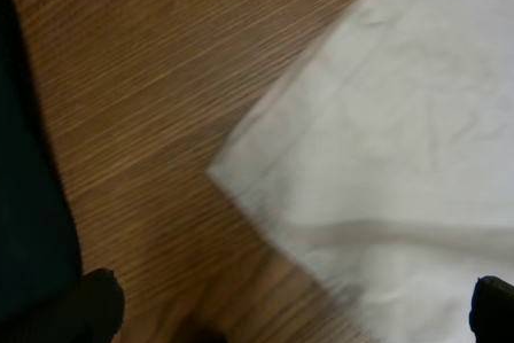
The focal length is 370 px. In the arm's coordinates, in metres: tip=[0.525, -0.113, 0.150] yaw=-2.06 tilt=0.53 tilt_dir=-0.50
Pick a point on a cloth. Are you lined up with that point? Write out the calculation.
Cloth: at (439, 161)
Where the gripper would land: (293, 225)
Offset right in the image ≈ 0.098 m
Offset up in the image ≈ 0.044 m
Image right, in the arm's axes = (cos(yaw), sin(yaw)) = (cos(-2.06), sin(-2.06)) = (-0.470, -0.883)
Image up, in the arm's axes = (-sin(yaw), cos(yaw)) = (0.883, -0.470)
Move = offset right × image right + offset up × image up = 0.098 × (-0.470, -0.883) + 0.044 × (0.883, -0.470) = (-0.007, -0.107) m
New position = tip + move = (0.525, -0.113) + (-0.007, -0.107) = (0.518, -0.220) m
Distance to move = √((-0.007)² + (-0.107)²) = 0.107 m
Lined up (within 0.02 m)? 0.107 ≥ 0.02, so no
